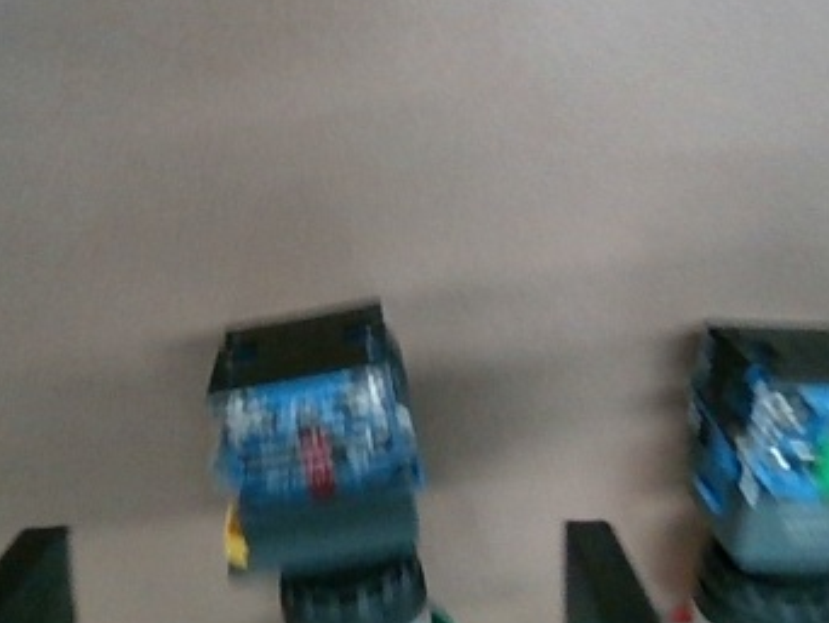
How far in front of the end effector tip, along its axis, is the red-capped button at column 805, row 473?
1.1 cm
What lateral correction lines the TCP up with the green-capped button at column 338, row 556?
right: 0.4 cm
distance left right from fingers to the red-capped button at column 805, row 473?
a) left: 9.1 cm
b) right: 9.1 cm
b
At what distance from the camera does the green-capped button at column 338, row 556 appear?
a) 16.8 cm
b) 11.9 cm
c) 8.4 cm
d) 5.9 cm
a
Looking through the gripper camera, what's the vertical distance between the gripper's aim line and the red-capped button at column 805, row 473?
up: 0.9 cm
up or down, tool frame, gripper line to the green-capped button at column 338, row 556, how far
down: 0.3 cm
